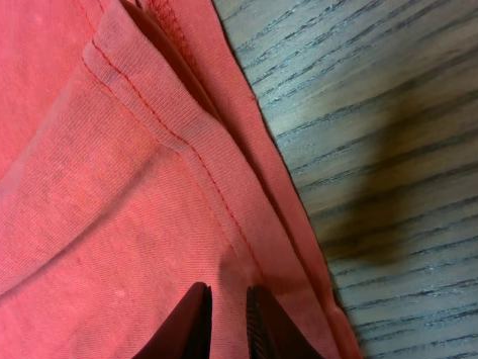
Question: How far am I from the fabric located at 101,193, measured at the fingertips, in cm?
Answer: 5.5

